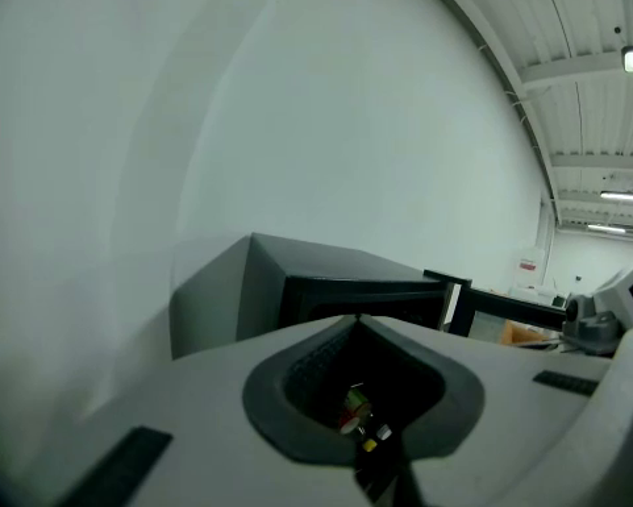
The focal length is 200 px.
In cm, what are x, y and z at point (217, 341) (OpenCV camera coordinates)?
(-29.6, 26.5, 57.0)

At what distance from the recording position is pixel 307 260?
0.319 m

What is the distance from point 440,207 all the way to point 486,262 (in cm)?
83.9

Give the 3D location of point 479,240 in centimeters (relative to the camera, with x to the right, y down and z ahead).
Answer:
(108.1, -5.4, 106.1)

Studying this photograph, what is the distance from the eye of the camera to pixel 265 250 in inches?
13.34

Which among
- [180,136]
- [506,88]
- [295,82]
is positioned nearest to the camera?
[180,136]

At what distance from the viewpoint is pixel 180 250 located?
0.476m

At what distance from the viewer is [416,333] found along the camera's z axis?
0.085 m

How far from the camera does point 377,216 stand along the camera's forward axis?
26.69 inches

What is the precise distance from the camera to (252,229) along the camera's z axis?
533mm

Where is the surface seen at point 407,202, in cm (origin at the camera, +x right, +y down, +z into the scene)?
(36.1, -20.1, 71.9)

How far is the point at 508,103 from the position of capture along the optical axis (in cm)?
97.0

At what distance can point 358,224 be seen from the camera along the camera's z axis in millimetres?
656

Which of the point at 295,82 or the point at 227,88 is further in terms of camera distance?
the point at 295,82

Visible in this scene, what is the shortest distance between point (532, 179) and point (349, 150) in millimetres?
2769

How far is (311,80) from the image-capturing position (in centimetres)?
46.5

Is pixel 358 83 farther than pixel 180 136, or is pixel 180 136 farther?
pixel 358 83

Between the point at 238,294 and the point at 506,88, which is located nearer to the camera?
the point at 238,294

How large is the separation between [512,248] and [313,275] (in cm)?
229.5

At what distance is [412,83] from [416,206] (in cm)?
54.8

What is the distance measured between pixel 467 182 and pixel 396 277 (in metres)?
0.999

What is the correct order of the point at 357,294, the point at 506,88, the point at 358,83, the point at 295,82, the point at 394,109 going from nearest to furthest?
1. the point at 357,294
2. the point at 295,82
3. the point at 358,83
4. the point at 394,109
5. the point at 506,88

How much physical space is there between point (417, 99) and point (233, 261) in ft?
3.073
